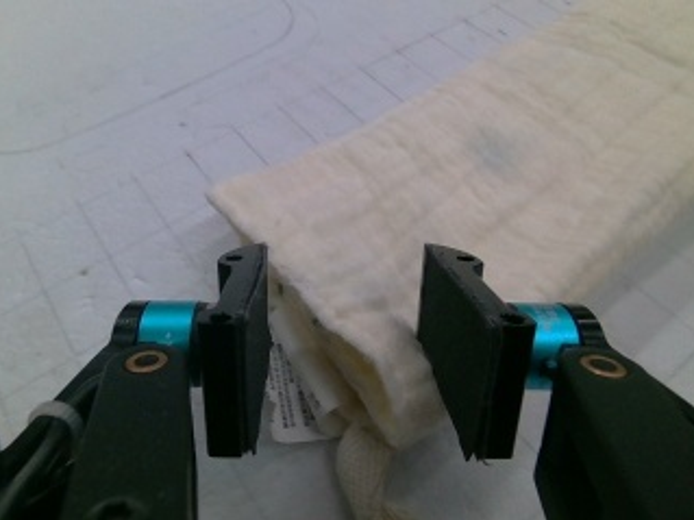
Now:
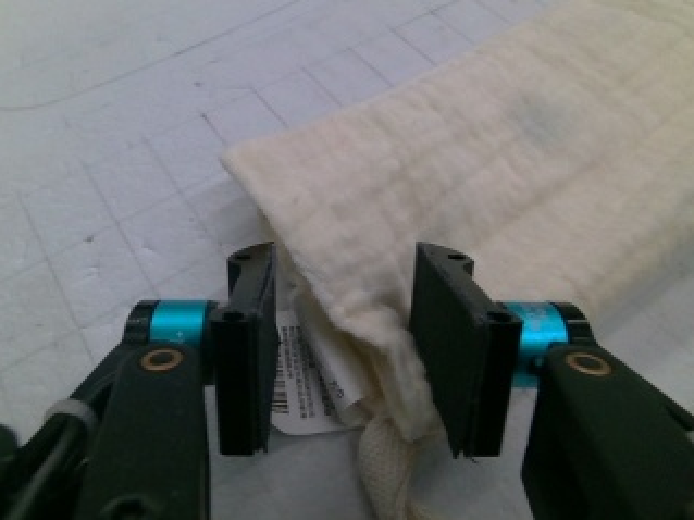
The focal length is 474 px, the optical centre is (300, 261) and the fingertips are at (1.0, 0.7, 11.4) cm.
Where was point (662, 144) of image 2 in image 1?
[608, 165]
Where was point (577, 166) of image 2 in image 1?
[533, 189]
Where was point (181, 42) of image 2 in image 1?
[166, 85]
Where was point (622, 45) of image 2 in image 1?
[565, 79]
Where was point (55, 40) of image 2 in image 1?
[49, 87]
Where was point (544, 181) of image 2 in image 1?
[505, 205]
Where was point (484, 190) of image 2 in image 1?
[451, 216]
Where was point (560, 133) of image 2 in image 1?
[515, 162]
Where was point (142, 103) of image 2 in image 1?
[131, 144]
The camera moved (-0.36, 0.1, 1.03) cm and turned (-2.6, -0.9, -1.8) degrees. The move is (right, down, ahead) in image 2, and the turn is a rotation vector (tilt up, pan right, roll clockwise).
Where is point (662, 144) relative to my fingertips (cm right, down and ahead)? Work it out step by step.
Same point in image 1: (608, 165)
Lens distortion: small
Corrected for the turn = (608, 165) rotated by (2.6, 0.9, 1.8) degrees = (625, 151)
Parallax in x = 625 − 662 = -37 px
Pixels from centre = 625 − 300 = 325 px
Depth = (focal length × move right − pixels from centre × move ahead) / parallax = (474 × (-0.36) − 325 × 1.03) / (-37) = (-170.64 − 334.75) / (-37) = -505.39 / (-37) = 13.7 cm
Right of the camera = (x − centre x) × depth / focal length = (662 − 300) × 13.7 / 474 = 10.5 cm
Down from the camera = (y − centre y) × depth / focal length = (144 − 261) × 13.7 / 474 = -3.4 cm
From the fingertips = (right, down, depth) − fingertips = (10.5, -3.4, 13.7) − (1.0, 0.7, 11.4) = (9.5, -4.1, 2.3) cm
Between the fingers? no
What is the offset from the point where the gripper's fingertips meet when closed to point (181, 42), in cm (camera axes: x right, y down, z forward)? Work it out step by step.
Same point in image 1: (166, 85)
Lens distortion: small
Corrected for the turn = (166, 85) rotated by (2.6, 0.9, 1.8) degrees = (178, 57)
Parallax in y = 57 − 42 = 15 px
Pixels from centre = 57 − 261 = -204 px
Depth = (focal length × move down − pixels from centre × move ahead) / parallax = (474 × 0.1 − (-204) × 1.03) / 15 = (47.4 − (-210.12)) / 15 = 257.52 / 15 = 17.2 cm
Right of the camera = (x − centre x) × depth / focal length = (181 − 300) × 17.2 / 474 = -4.3 cm
Down from the camera = (y − centre y) × depth / focal length = (42 − 261) × 17.2 / 474 = -7.9 cm
From the fingertips = (right, down, depth) − fingertips = (-4.3, -7.9, 17.2) − (1.0, 0.7, 11.4) = (-5.3, -8.6, 5.8) cm
Between the fingers? no
